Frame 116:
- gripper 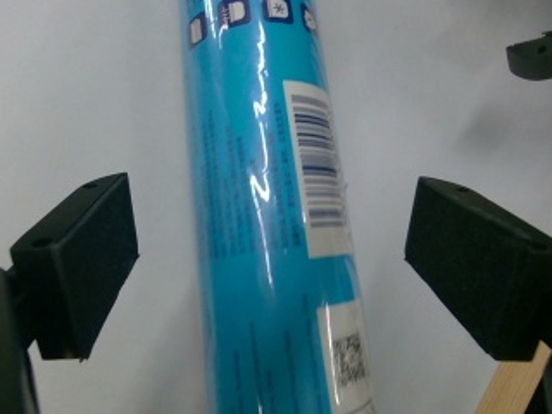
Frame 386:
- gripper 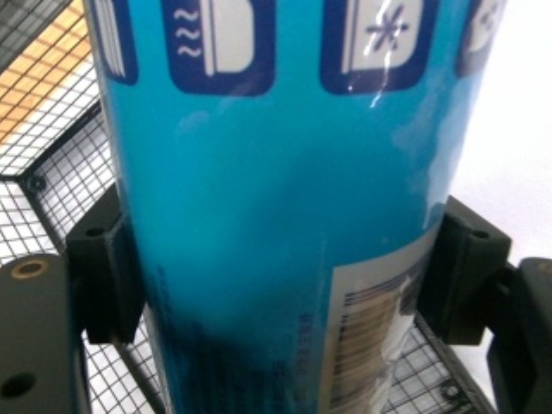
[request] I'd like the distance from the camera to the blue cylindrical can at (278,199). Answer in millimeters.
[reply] 57
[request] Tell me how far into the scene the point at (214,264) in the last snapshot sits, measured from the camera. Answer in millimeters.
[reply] 64
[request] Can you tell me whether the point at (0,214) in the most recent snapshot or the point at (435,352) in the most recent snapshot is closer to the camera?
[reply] point at (435,352) in the most recent snapshot
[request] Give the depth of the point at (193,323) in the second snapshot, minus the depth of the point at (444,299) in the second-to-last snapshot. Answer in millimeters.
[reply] -23
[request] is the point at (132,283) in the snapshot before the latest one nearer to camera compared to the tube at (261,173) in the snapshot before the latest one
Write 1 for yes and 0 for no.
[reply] 0
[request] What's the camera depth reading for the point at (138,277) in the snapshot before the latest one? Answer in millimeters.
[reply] 165
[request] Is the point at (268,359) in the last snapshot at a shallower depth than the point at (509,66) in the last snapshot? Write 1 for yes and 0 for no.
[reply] 1
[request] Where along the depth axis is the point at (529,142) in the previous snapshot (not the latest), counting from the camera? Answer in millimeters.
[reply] 201
